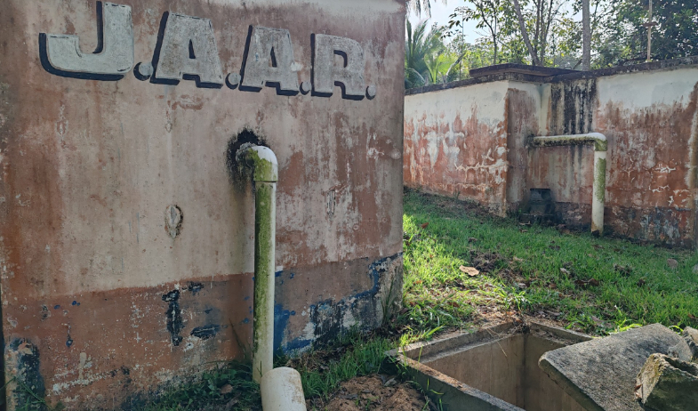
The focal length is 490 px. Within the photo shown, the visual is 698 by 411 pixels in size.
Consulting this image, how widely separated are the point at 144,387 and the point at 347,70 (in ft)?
8.79

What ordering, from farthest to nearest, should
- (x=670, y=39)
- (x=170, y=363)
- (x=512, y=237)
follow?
1. (x=670, y=39)
2. (x=512, y=237)
3. (x=170, y=363)

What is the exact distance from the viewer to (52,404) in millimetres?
2881

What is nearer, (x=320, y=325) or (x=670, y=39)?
(x=320, y=325)

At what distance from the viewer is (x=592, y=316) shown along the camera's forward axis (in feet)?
15.1

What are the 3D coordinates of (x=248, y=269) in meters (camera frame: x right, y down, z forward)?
(-0.72, 0.46, 3.50)

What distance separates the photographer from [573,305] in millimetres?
4855

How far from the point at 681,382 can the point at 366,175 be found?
2485 mm

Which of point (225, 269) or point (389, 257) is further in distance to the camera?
point (389, 257)

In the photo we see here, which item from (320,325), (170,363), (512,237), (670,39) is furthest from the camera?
(670,39)

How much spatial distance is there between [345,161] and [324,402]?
5.89ft

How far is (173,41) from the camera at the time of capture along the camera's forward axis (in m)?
3.13

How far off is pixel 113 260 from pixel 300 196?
4.46 feet

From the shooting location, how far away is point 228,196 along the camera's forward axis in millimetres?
3383

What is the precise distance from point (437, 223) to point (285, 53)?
5012 millimetres

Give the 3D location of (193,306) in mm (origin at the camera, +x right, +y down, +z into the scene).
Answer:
(-1047, 679, 3303)

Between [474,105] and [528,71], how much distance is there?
115 cm

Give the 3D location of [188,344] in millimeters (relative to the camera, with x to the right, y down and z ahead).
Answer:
(-1082, 936, 3301)

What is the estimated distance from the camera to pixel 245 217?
346 centimetres

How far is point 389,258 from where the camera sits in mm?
4305

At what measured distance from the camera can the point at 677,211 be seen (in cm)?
746

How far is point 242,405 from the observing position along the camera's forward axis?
10.3 feet

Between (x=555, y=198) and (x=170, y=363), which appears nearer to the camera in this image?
(x=170, y=363)
